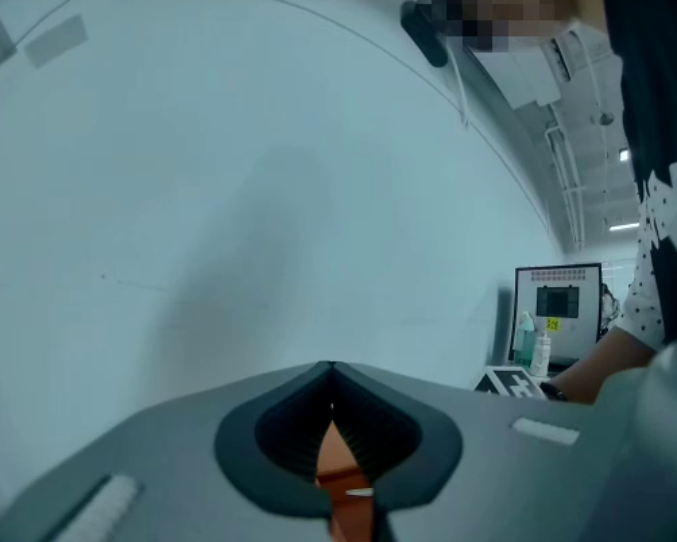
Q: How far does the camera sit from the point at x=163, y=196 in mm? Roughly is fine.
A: 301
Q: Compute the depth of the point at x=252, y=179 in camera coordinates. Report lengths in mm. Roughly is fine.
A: 387
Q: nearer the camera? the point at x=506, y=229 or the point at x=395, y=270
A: point at x=395, y=270
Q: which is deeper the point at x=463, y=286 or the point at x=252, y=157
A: point at x=463, y=286
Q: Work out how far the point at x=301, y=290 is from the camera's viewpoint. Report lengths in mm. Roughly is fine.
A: 431
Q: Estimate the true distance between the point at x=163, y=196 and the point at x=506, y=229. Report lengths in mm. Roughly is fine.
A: 1566
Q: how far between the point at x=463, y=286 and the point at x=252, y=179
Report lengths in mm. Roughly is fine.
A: 802
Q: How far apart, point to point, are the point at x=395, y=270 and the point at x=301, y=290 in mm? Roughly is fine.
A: 277
